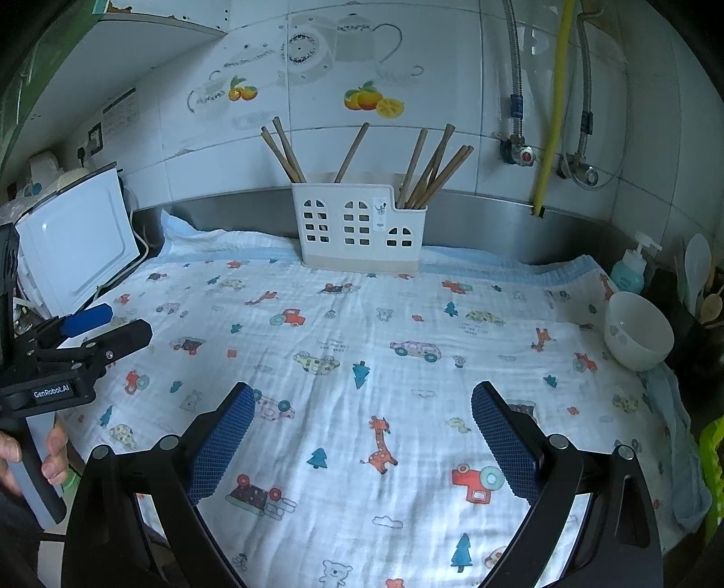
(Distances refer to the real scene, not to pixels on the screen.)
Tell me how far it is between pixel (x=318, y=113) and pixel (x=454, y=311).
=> About 39.2cm, straight-line.
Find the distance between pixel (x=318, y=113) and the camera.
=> Depth: 39.1cm.
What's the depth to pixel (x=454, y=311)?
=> The depth is 35.0cm.
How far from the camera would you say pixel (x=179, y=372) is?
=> Depth: 26.9cm.
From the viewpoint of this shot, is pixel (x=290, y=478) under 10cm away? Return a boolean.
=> false
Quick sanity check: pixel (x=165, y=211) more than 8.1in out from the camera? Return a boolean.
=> true
